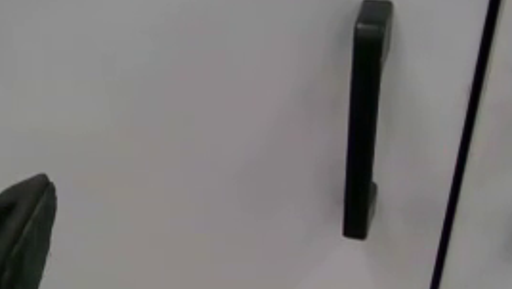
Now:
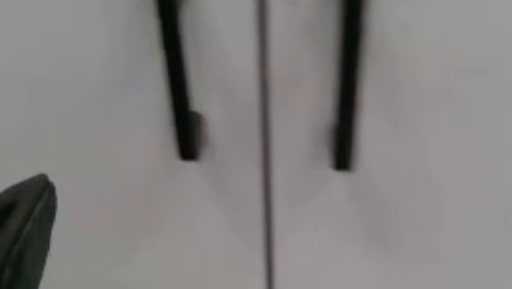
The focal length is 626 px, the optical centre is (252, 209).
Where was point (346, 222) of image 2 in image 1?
out of view
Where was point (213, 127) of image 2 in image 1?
[386, 199]
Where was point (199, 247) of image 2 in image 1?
out of view
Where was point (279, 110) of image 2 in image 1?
[475, 191]
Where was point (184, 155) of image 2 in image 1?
[350, 233]
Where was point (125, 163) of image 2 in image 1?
[279, 221]
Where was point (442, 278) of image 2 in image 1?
out of view
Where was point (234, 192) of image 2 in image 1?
[398, 269]
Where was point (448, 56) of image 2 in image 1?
out of view
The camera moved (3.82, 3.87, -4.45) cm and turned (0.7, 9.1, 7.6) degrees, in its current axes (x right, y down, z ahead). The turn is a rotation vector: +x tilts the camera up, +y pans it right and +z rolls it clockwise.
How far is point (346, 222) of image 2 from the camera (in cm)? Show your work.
Same point in image 1: out of view, so can't triangulate
Depth by eye ≈ 38.2 cm
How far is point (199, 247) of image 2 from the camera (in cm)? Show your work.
Same point in image 1: out of view, so can't triangulate
Depth by eye ≈ 40.7 cm
